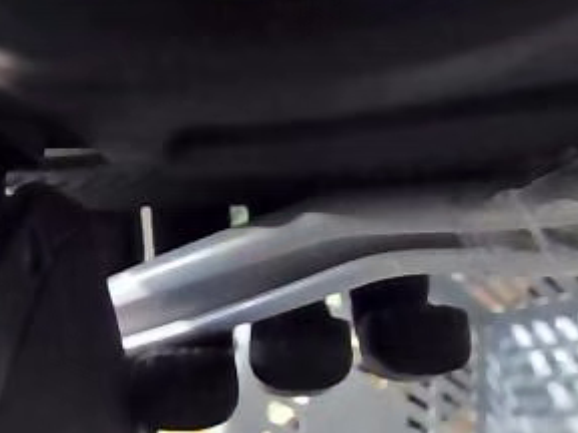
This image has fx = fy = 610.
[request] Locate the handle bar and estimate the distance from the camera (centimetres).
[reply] (422,231), 8.2 cm
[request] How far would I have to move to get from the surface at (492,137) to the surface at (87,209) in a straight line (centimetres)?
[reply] about 5.0 cm
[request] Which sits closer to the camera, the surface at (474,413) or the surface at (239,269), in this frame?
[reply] the surface at (239,269)
